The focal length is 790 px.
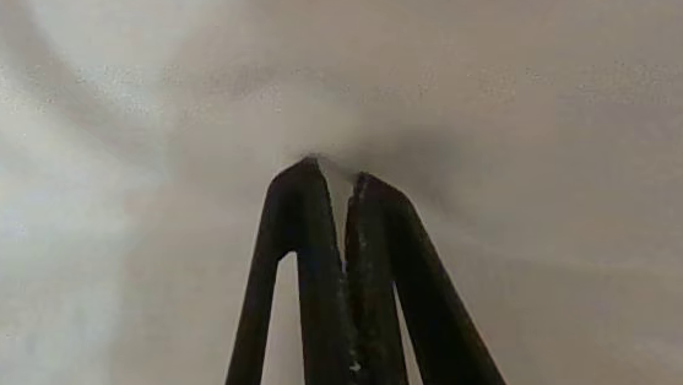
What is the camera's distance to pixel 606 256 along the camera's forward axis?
0.166m

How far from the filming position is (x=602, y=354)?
165 mm

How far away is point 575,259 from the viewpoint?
167 mm

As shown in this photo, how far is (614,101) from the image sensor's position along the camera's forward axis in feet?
0.523

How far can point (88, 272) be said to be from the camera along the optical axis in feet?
0.539

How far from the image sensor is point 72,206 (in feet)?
0.546

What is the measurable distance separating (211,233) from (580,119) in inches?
3.07

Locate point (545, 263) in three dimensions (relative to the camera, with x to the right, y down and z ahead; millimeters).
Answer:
(42, 15, 168)

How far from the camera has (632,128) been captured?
16.0cm

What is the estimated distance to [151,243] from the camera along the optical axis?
0.542 feet

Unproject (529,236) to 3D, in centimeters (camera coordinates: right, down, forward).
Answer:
(3.9, 0.9, 16.7)

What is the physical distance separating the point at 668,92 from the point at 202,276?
10.0 centimetres

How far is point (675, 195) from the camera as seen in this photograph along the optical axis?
162mm

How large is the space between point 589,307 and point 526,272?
14 millimetres

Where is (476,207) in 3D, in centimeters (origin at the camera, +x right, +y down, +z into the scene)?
(2.8, 0.3, 16.7)
